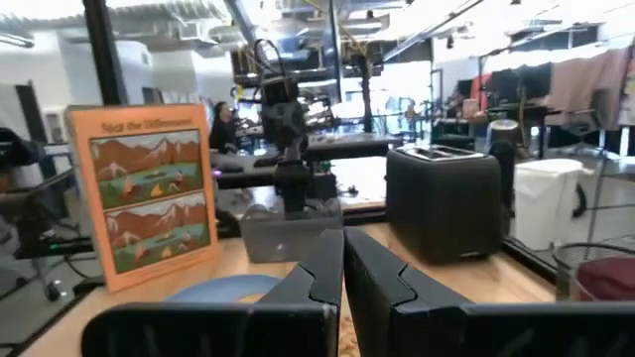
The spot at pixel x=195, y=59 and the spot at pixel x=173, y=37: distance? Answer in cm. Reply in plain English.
I'd say 45.8 cm.

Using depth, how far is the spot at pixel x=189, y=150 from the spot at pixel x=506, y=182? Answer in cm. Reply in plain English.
approx 151.8 cm

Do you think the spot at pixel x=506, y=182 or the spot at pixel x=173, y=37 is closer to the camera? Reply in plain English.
It looks like the spot at pixel x=506, y=182 is nearer.

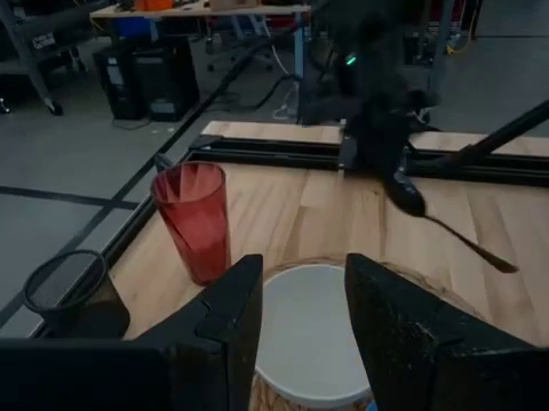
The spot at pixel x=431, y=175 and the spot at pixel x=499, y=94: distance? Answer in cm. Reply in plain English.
I'd say 280.7 cm.

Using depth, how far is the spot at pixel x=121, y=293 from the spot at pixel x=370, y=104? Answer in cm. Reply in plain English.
approx 40.7 cm

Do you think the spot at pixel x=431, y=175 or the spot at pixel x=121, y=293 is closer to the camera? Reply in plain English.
It looks like the spot at pixel x=121, y=293 is nearer.

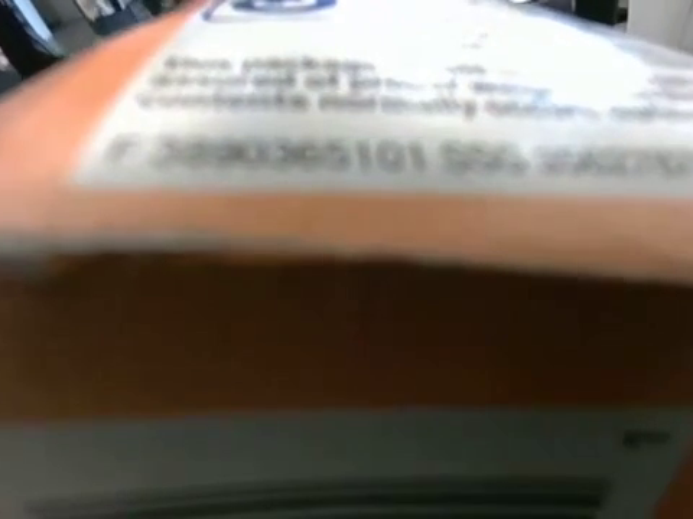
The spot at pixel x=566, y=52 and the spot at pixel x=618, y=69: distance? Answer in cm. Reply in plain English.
I'd say 0.8 cm.

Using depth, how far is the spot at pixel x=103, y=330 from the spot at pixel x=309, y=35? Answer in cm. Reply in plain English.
approx 5.4 cm

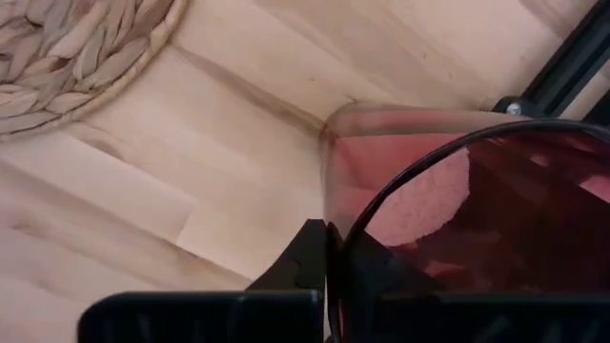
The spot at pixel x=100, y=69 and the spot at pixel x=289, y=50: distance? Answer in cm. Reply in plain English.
I'd say 12.0 cm.

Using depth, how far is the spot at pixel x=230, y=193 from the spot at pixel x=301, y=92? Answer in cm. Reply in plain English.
approx 9.2 cm

